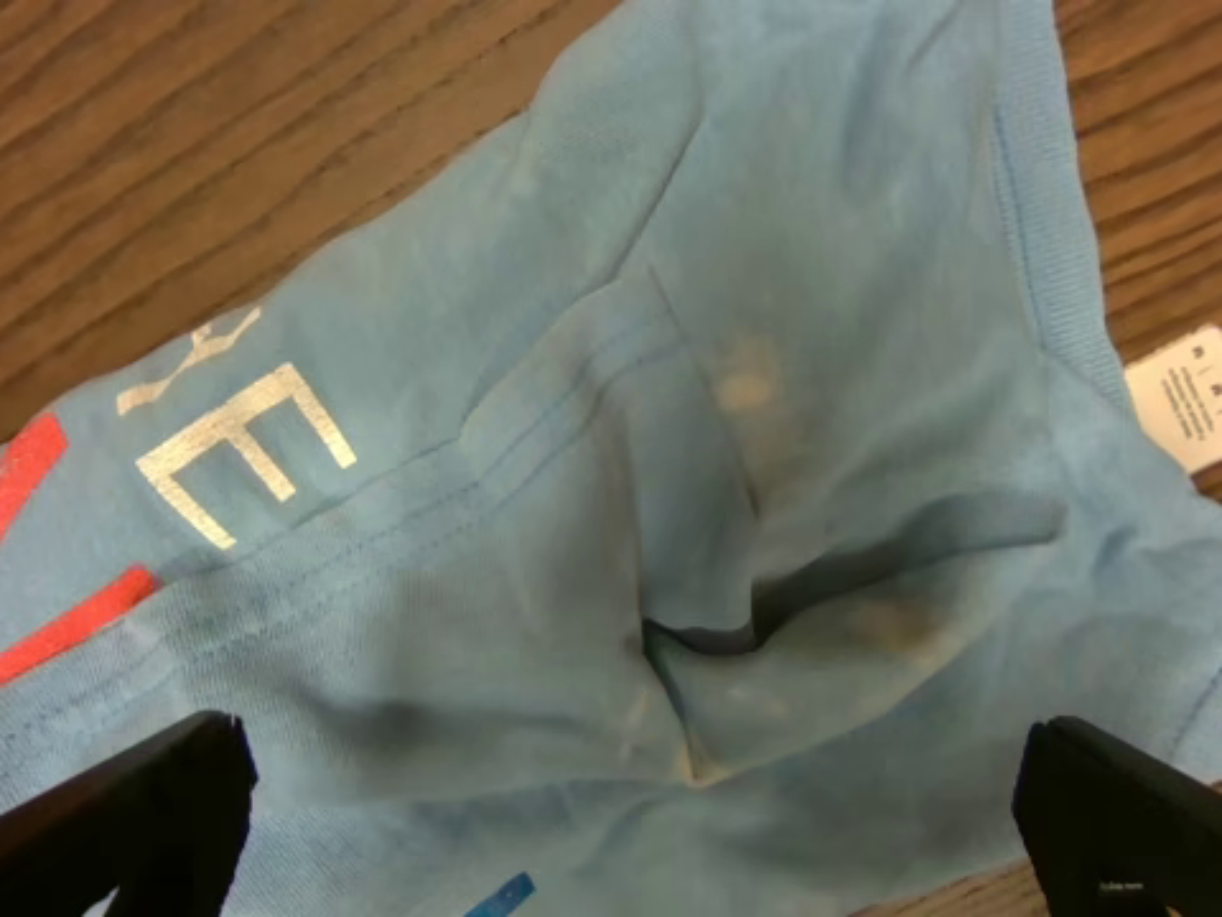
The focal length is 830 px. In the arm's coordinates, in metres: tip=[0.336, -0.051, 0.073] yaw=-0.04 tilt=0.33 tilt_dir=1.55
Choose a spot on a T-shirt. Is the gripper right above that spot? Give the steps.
T-shirt: at (650, 508)
Going straight down, the gripper lands at: (637, 607)
Error right in the image ≈ 0.002 m
Error up in the image ≈ 0.018 m
Image right, in the arm's axes = (cos(yaw), sin(yaw)) = (cos(-0.04), sin(-0.04)) = (0.999, -0.040)
Image up, in the arm's axes = (-sin(yaw), cos(yaw)) = (0.040, 0.999)
Move = error right * image right + error up * image up = 0.002 * (0.999, -0.040) + 0.018 * (0.040, 0.999) = (0.003, 0.018) m
Target = tip + move = (0.336, -0.051) + (0.003, 0.018) = (0.339, -0.033) m
Length of the move = sqrt(0.003^2 + 0.018^2) = 0.018 m
Lined up (within 0.02 m)? 0.018 < 0.02, so yes
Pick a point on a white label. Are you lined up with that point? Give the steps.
White label: at (1187, 380)
Going straight down, the gripper lands at: (637, 607)
Error right in the image ≈ 0.113 m
Error up in the image ≈ 0.044 m
Image right, in the arm's axes = (cos(yaw), sin(yaw)) = (cos(-0.04), sin(-0.04)) = (0.999, -0.040)
Image up, in the arm's axes = (-sin(yaw), cos(yaw)) = (0.040, 0.999)
Move = error right * image right + error up * image up = 0.113 * (0.999, -0.040) + 0.044 * (0.040, 0.999) = (0.115, 0.039) m
Target = tip + move = (0.336, -0.051) + (0.115, 0.039) = (0.451, -0.012) m
Length of the move = sqrt(0.115^2 + 0.039^2) = 0.121 m
Lined up (within 0.02 m)? 0.121 >= 0.02, so no
